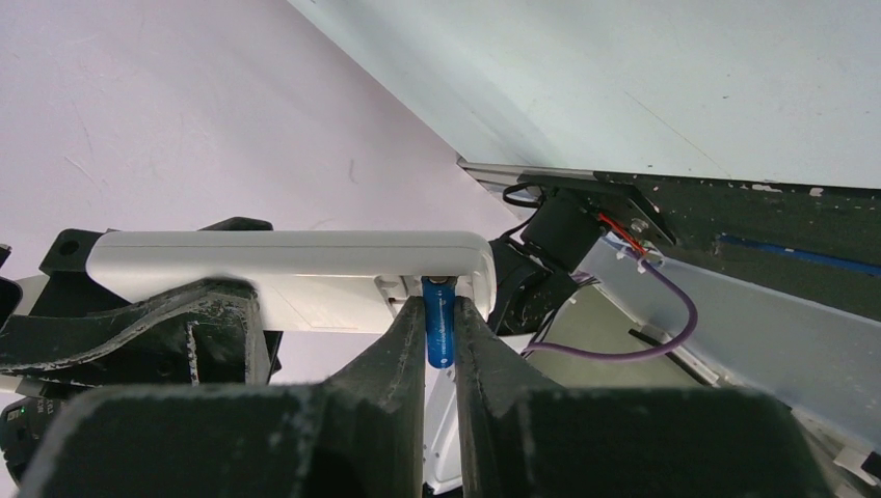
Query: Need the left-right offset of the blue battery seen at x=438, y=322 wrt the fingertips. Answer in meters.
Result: left by 0.001
